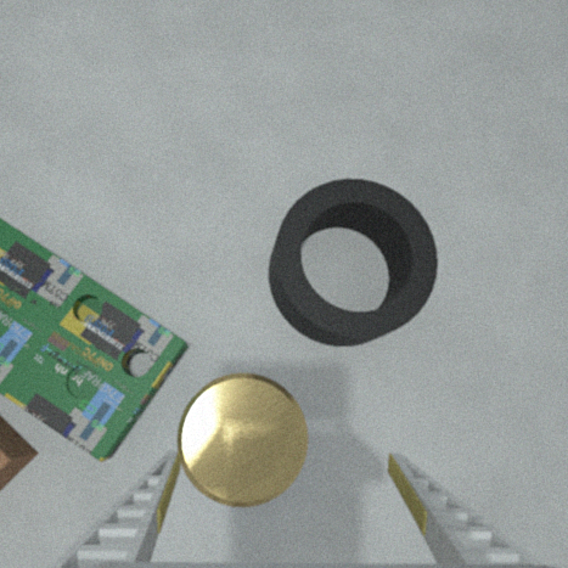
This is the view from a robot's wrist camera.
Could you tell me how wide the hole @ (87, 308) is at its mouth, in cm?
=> approximately 1.9 centimeters
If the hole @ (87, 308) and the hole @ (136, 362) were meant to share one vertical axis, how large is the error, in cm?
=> approximately 4.8 centimeters
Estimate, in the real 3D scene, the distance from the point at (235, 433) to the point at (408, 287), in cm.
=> approximately 14.8 centimeters
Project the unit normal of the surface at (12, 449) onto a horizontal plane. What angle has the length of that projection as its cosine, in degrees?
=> approximately 0°
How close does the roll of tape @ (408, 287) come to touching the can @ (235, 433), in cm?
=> approximately 4.3 centimeters
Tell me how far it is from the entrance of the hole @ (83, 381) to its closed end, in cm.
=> approximately 0.4 centimeters
